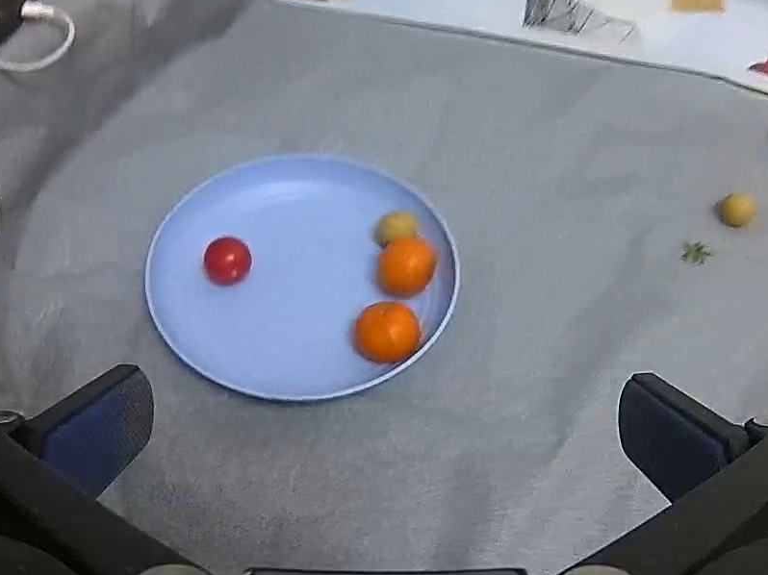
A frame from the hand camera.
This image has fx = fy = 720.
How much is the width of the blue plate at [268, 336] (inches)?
7.8

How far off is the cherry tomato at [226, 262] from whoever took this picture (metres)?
0.449

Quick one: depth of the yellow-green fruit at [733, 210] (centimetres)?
50.5

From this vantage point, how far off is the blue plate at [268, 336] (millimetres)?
434

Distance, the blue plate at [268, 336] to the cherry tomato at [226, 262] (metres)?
0.055

